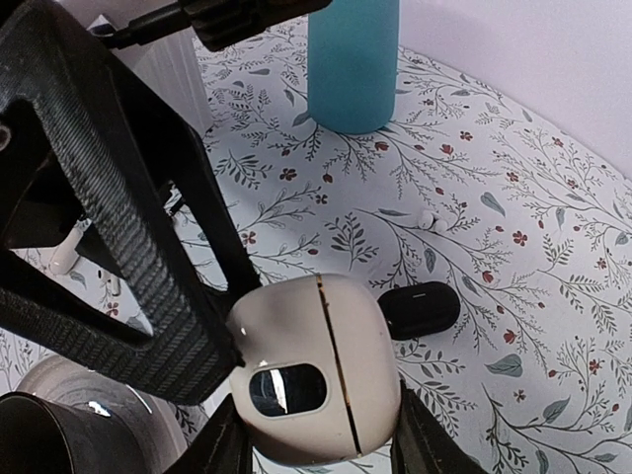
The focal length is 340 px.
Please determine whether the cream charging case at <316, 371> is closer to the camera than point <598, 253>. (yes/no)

yes

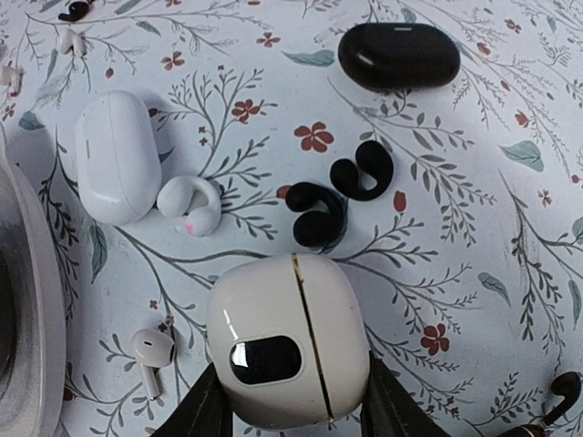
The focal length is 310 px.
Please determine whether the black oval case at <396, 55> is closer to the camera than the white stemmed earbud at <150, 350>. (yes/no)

no

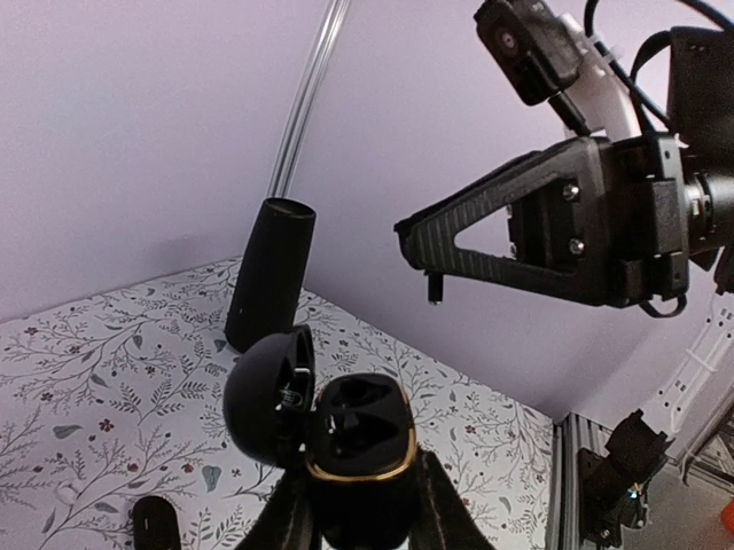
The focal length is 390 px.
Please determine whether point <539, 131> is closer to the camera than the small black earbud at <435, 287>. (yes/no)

no

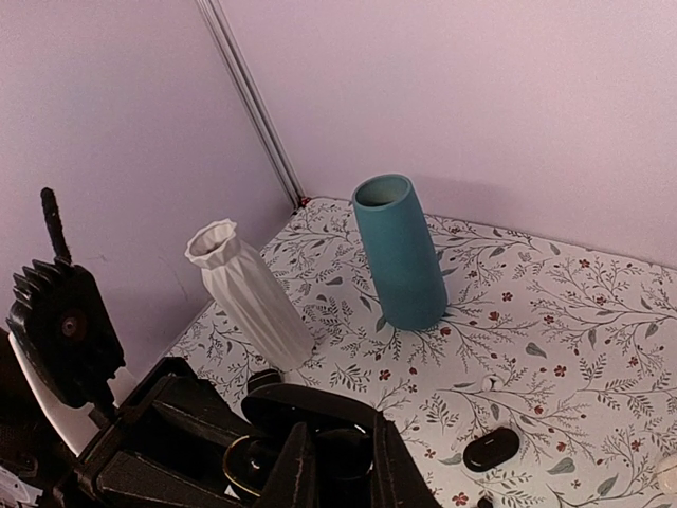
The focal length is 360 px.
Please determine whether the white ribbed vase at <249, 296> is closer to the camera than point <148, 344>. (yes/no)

yes

